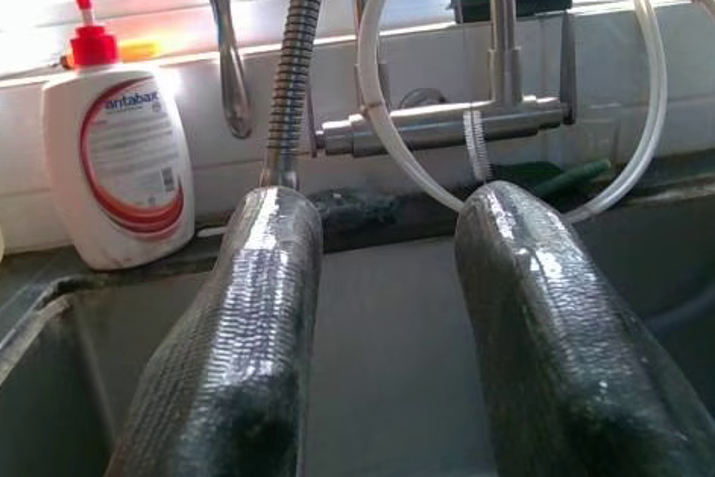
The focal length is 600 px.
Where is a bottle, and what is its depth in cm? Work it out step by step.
Position in the image: (117, 155)
Edge pixels: (45, 138), (175, 105)
Size in pixels = √((175 - 45)² + (138 - 105)²) = 134 px
True size ≈ 8.7 cm
Distance = focal length × true size / size in pixels = 600 × 8.7 / 134 = 39.0 cm
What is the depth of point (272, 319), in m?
0.065
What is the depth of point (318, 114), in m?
0.434
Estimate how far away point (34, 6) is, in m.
0.508
